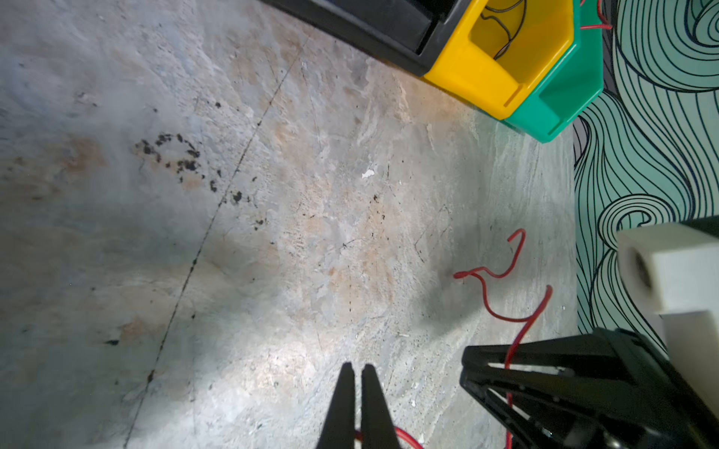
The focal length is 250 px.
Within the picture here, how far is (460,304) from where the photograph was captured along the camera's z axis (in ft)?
0.80

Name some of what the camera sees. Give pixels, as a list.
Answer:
- cable (515, 320)

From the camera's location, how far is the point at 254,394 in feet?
0.41

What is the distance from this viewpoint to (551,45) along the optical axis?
0.668ft

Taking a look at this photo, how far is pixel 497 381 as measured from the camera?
150 mm

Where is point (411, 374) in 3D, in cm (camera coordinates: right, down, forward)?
(4.5, 10.6, 19.9)

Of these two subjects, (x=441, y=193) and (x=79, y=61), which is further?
(x=441, y=193)

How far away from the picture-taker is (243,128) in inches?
4.90

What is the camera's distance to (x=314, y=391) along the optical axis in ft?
0.48

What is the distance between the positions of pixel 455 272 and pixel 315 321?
149mm

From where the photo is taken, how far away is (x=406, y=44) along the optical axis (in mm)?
146

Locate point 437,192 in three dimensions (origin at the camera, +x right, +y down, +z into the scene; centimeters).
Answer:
(7.2, -3.1, 22.1)

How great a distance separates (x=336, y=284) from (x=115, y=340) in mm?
101

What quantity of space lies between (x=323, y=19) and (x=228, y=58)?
4.9 centimetres

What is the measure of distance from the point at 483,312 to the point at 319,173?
8.99 inches

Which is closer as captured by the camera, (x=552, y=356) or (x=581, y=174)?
(x=552, y=356)

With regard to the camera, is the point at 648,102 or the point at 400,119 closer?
the point at 400,119

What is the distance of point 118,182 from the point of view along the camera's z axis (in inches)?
3.81
